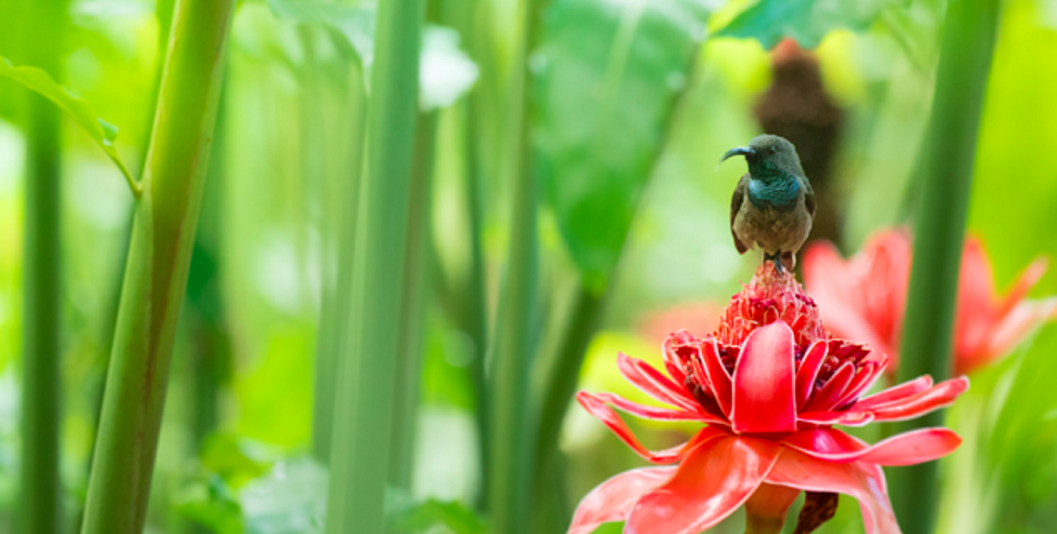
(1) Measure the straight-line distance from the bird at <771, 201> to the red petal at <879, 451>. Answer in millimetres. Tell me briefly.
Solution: approx 145 mm
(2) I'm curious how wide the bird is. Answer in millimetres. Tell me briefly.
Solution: 46 mm, roughly.
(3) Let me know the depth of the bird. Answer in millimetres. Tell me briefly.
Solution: Looks like 623 mm.
